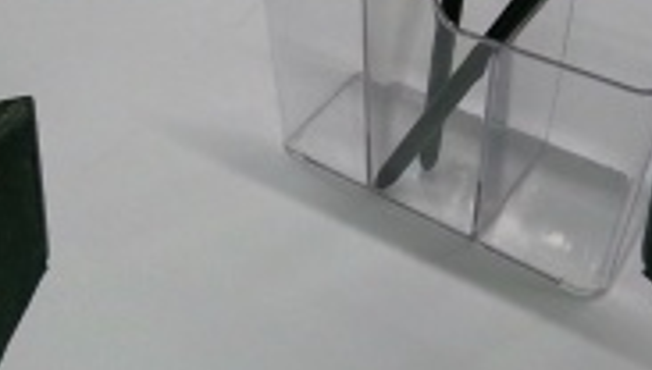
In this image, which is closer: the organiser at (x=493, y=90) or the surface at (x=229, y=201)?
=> the organiser at (x=493, y=90)
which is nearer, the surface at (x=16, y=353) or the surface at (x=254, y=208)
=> the surface at (x=16, y=353)
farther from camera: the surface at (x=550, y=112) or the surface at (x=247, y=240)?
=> the surface at (x=247, y=240)
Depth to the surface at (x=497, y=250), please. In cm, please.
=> 26.3 centimeters
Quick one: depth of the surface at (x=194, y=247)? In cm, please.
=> 27.2 centimeters
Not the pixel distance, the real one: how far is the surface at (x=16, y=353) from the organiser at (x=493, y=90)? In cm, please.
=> 16.7 centimeters
